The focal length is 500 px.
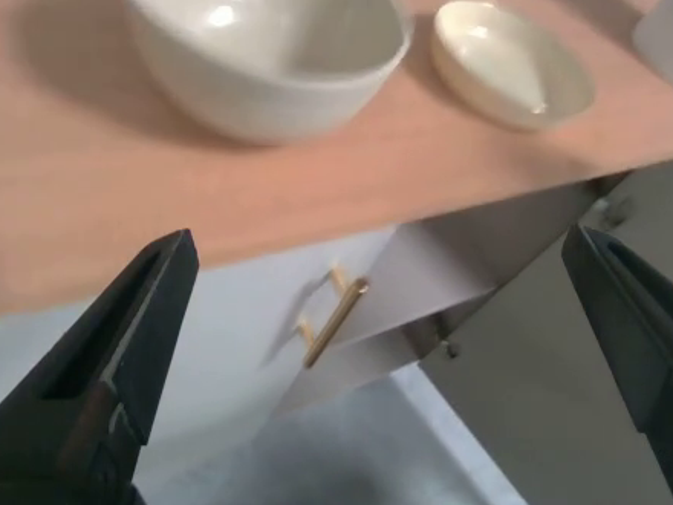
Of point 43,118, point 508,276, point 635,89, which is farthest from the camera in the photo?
point 508,276

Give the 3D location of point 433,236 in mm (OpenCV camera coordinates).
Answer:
(156, -25, 798)

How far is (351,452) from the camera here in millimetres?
989

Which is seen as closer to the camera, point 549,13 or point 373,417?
point 549,13

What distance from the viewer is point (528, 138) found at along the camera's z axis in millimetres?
401

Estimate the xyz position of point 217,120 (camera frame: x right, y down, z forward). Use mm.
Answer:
(-61, -68, 261)

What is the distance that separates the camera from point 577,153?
1.363 ft

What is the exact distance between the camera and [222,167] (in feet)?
0.926

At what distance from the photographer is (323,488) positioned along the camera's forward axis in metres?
0.938

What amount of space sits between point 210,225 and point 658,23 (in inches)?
23.13

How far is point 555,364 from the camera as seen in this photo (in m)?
0.789

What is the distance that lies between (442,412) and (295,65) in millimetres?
961

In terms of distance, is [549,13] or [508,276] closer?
[549,13]

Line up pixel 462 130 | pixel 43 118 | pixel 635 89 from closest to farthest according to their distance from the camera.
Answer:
pixel 43 118, pixel 462 130, pixel 635 89

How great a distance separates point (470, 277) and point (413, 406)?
1.378 feet

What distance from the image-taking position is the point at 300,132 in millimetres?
270

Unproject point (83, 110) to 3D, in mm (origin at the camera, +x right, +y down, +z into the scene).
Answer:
(-136, -76, 271)

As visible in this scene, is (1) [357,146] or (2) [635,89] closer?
(1) [357,146]

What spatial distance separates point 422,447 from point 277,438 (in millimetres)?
321

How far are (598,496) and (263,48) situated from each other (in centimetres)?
86.4

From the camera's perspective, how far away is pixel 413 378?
1.121 metres

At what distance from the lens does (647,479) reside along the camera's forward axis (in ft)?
2.385

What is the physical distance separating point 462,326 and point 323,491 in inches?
16.15
